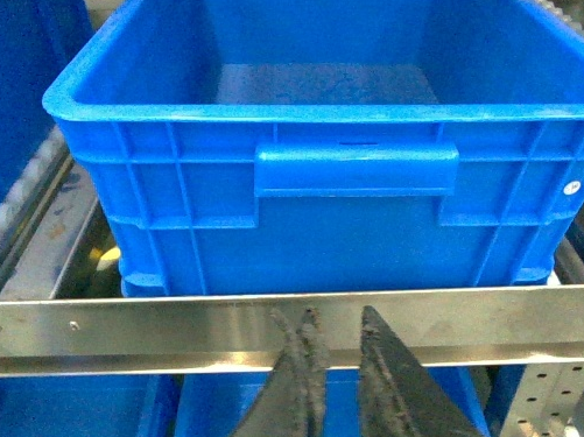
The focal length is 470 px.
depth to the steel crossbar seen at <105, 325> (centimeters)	34.5
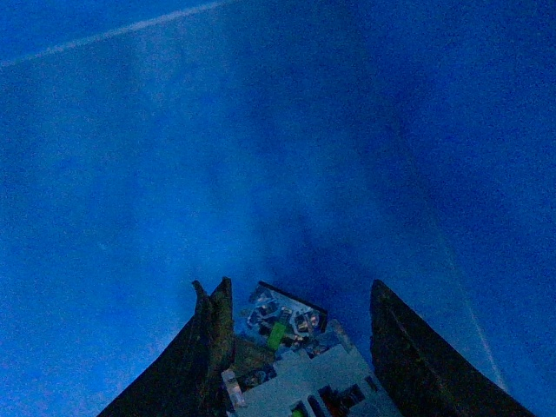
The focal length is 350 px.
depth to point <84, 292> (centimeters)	17.3
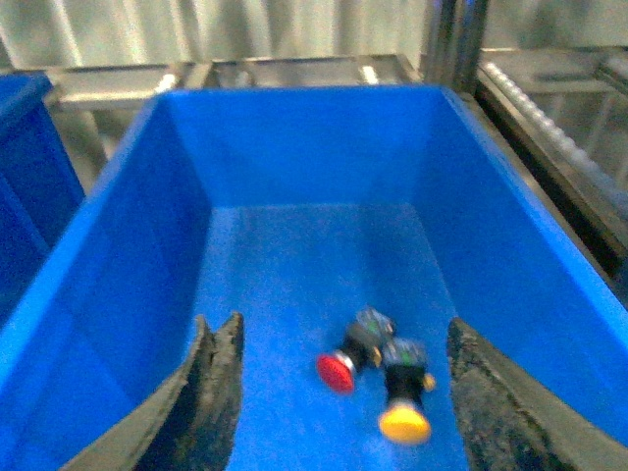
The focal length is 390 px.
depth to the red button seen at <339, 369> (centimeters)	34.9
